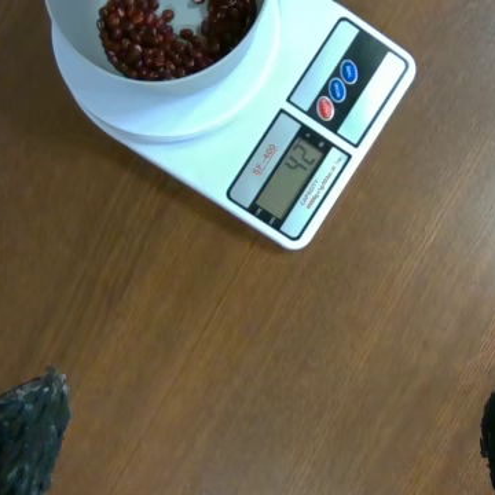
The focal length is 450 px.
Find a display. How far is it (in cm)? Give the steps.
Location: (301, 160)
Endpoints: (268, 212), (311, 145)
Size in pixels = sqrt((311 - 268)**2 + (212 - 145)**2) = 80 px
Actual size ~ 5.2 cm
Depth = focal length * actual size / size in pixels = 450 * 5.2 / 80 = 29.2 cm
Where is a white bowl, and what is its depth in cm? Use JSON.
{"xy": [189, 19], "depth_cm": 27.2}
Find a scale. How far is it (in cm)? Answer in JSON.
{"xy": [261, 139], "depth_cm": 28.8}
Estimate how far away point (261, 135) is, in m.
0.288
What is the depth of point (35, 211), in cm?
31.2
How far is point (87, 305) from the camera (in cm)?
30.8
